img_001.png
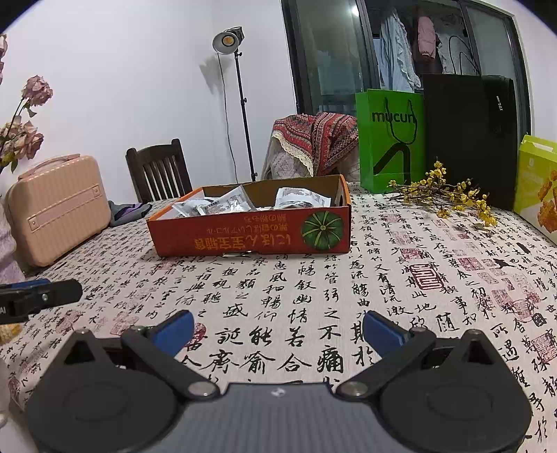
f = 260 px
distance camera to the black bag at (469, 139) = 17.7 inches.
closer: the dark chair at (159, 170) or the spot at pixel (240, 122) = The dark chair at (159, 170).
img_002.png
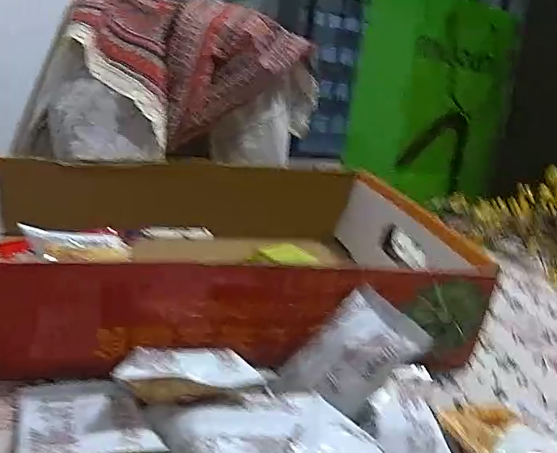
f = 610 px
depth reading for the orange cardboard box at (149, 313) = 11.7 inches.
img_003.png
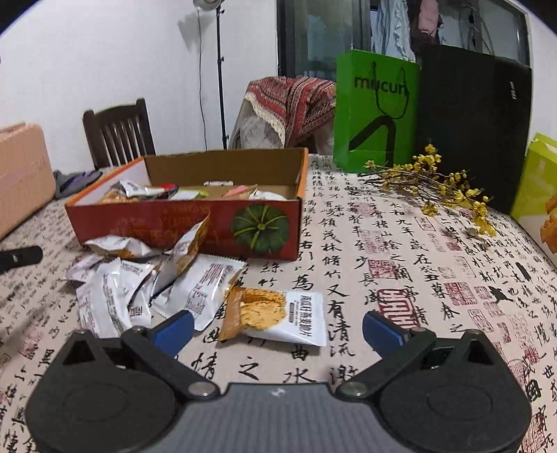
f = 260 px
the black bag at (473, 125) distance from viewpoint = 14.1 inches.
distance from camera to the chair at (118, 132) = 34.9 inches.
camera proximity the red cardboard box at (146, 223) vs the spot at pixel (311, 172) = The red cardboard box at (146, 223).
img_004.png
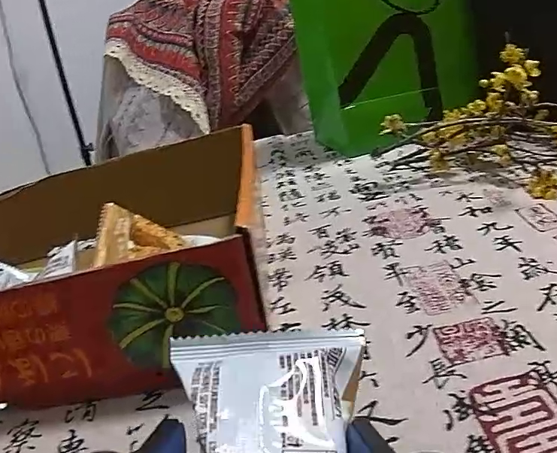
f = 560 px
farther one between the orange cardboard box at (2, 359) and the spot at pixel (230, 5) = The spot at pixel (230, 5).
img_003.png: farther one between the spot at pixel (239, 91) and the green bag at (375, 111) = The spot at pixel (239, 91).
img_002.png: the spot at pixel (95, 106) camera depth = 45.0 inches.
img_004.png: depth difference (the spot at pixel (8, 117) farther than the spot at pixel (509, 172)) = 50.1 inches.
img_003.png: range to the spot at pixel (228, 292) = 8.9 inches.
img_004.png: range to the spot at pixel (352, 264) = 13.3 inches.
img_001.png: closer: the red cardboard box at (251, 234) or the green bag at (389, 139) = The red cardboard box.
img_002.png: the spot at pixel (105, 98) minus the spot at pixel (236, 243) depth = 24.0 inches.
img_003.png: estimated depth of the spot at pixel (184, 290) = 8.5 inches.
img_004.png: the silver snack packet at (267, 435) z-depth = 5.2 inches.
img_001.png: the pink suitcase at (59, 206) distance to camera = 18.9 inches.
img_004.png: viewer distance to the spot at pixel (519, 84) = 13.7 inches.
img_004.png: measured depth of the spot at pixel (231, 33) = 42.2 inches.
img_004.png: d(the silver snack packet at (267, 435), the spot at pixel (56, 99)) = 70.6 inches.
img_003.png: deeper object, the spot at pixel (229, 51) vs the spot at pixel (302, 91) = The spot at pixel (229, 51).
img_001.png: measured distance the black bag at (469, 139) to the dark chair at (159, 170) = 48.7 inches.
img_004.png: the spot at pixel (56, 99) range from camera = 67.1 inches.
